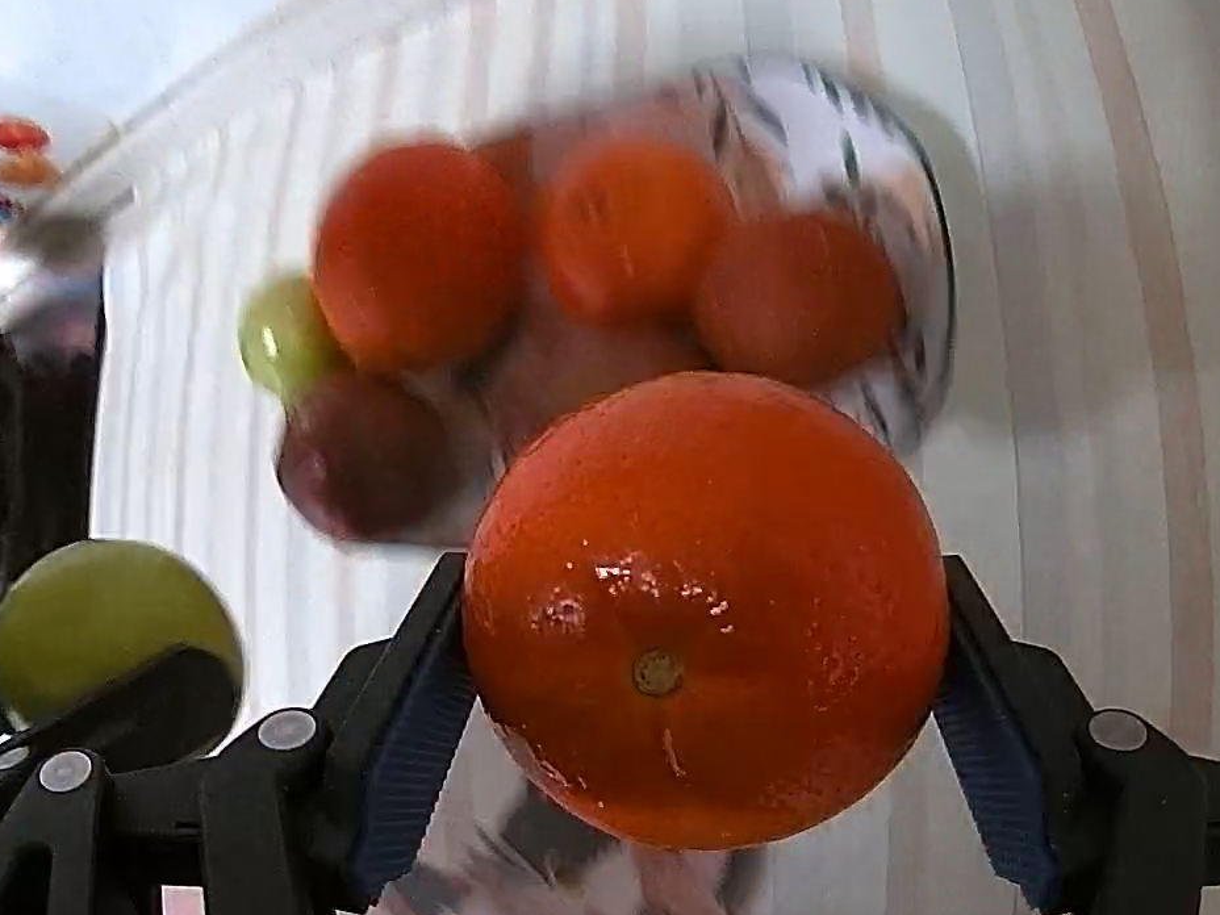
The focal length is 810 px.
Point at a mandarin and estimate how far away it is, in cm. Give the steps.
Position in the image: (635, 217)
Edges: (636, 137), (636, 322)
Size in pixels = 322 - 137 = 185 px
Physical size ~ 5.6 cm
Distance = focal length * physical size / size in pixels = 810 * 5.6 / 185 = 24.5 cm
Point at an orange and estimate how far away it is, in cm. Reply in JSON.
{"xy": [701, 584], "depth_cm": 8.4}
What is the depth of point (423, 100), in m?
0.366
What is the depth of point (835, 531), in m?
0.087
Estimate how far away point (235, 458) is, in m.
0.380
